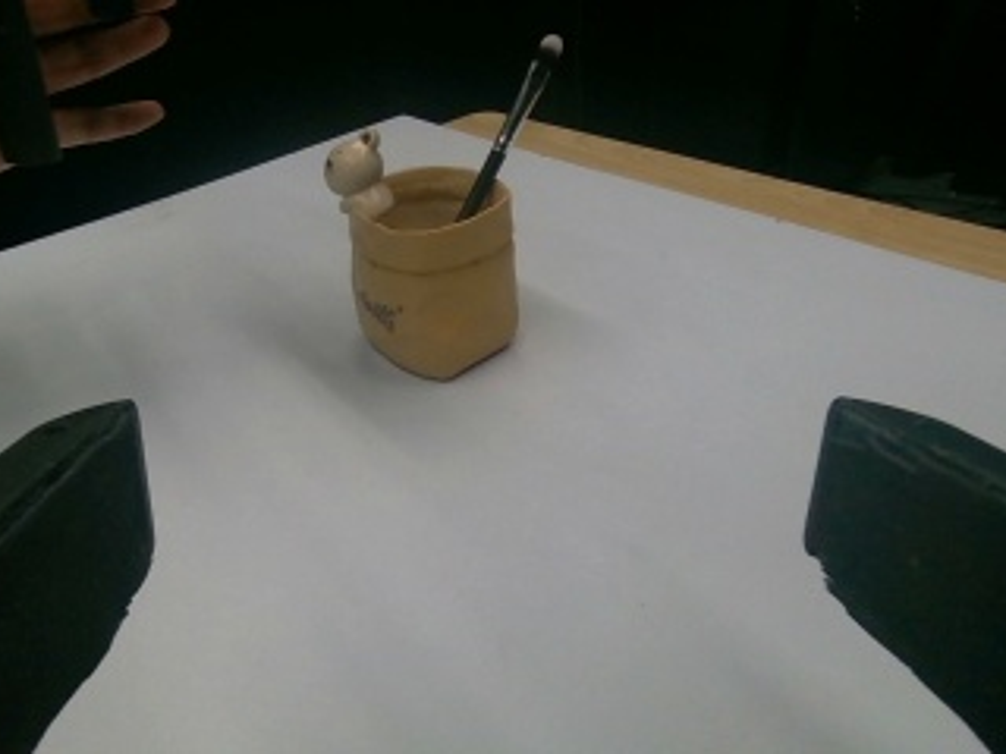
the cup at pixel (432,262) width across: 7 cm
